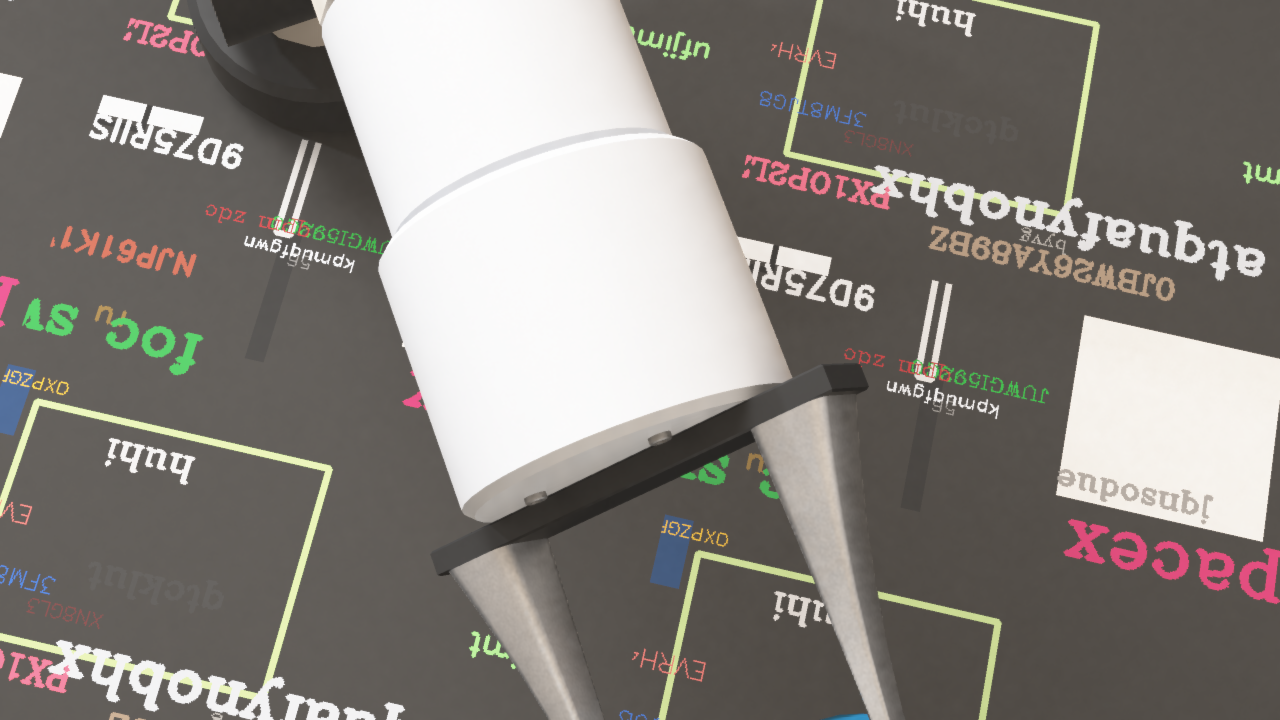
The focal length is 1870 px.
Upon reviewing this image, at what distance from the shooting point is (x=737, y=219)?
30.47 inches

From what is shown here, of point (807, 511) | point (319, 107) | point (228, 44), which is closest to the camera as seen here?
point (807, 511)

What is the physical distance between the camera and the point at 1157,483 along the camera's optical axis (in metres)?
0.74

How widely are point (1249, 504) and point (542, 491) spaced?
0.43 m

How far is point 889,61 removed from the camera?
0.80m

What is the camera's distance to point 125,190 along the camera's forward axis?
0.77 metres

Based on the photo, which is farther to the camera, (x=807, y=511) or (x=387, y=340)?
(x=387, y=340)

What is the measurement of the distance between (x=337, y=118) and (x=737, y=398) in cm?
42.7

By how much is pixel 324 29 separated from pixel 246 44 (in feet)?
1.16

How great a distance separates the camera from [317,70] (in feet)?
2.46

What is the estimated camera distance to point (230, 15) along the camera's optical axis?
2.252 ft

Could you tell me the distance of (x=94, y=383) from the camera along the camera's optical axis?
0.74 meters

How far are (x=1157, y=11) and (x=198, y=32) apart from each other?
407mm

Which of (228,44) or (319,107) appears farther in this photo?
(319,107)

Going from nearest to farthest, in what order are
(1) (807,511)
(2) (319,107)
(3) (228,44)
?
(1) (807,511) < (3) (228,44) < (2) (319,107)

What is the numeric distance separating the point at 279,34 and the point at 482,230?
404 millimetres

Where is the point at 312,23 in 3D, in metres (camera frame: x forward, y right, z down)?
(0.735, -0.128, -0.132)

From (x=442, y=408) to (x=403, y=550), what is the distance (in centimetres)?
34.6

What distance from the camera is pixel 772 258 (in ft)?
2.52

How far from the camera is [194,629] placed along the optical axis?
712 mm

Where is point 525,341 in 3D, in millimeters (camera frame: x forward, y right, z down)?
(372, -23, -4)

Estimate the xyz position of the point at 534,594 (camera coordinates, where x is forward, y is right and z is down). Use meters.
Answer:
(0.412, -0.023, 0.052)
